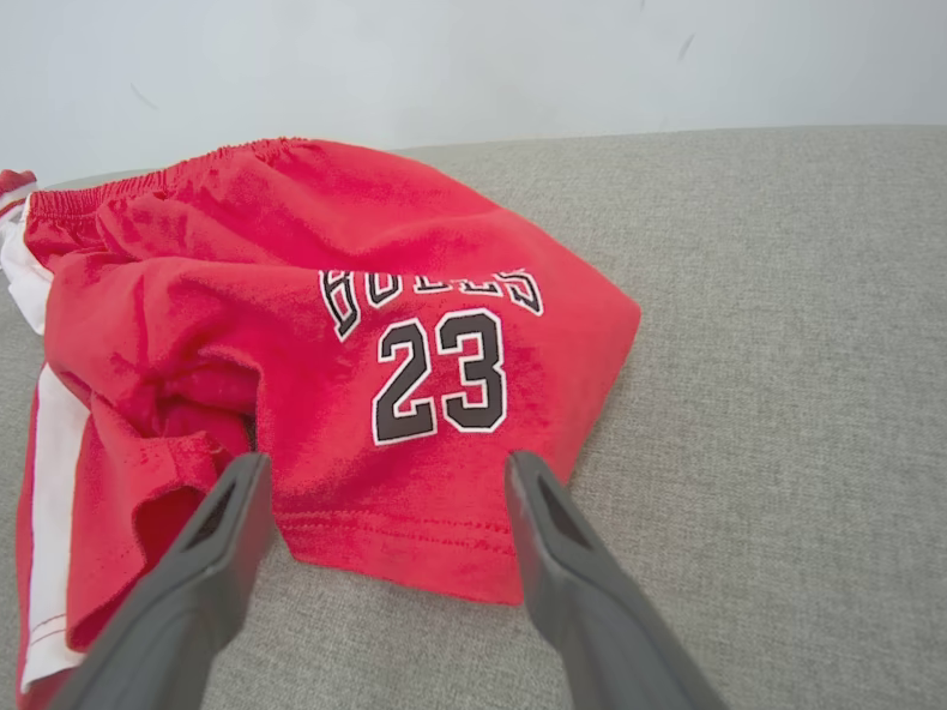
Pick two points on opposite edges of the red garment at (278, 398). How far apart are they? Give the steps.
Physical size ~ 21.8 cm
Endpoints: (29, 456), (638, 316)
Size in pixels = sqrt((638 - 29)**2 + (456 - 316)**2) = 625 px
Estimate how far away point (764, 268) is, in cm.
21.6
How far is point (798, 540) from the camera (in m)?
0.148
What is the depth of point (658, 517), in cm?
16.0
